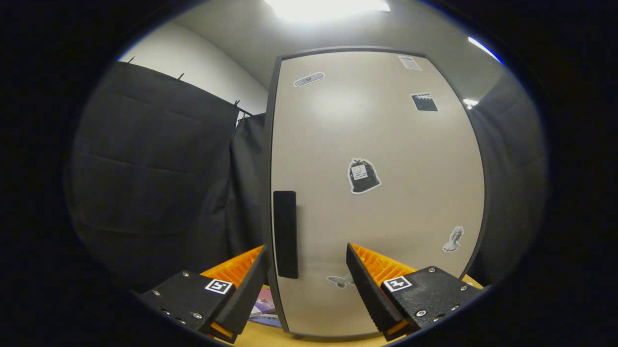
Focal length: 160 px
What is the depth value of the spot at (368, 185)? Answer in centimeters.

19.9cm from the camera.

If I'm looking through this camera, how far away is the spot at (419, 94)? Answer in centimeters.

Maybe 19.1cm.

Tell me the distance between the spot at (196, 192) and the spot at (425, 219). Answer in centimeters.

Estimated: 122.5cm.

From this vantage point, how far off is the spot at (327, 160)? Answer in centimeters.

Estimated at 21.7cm.

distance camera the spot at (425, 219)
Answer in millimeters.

Roughly 167mm from the viewpoint.

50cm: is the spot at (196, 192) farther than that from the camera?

yes

